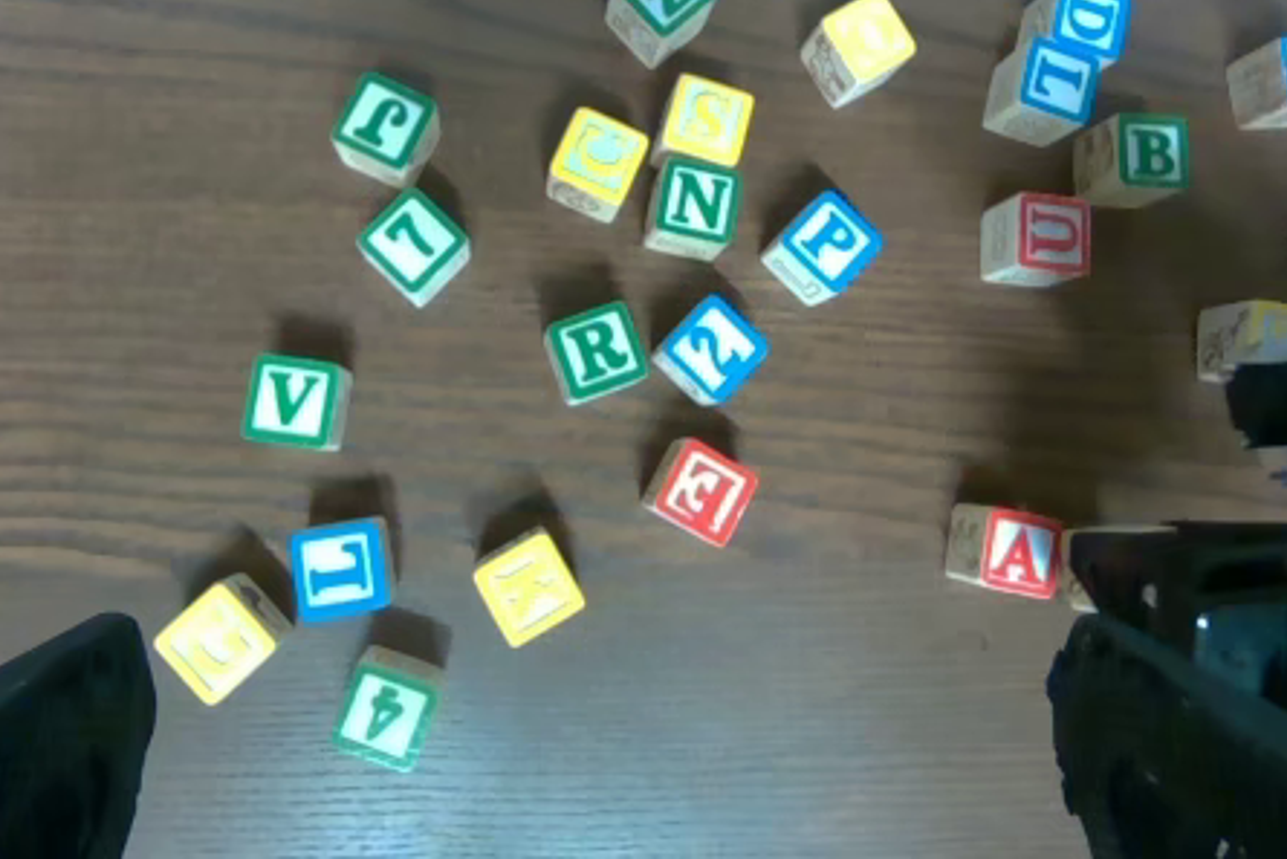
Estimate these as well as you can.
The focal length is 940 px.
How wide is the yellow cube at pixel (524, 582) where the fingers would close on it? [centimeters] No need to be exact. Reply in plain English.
Probably around 3 cm.
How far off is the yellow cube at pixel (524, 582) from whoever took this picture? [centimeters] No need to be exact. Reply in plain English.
Roughly 33 cm from the viewpoint.
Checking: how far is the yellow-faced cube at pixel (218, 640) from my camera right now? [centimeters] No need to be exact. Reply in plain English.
The camera is 32 cm from the yellow-faced cube at pixel (218, 640).
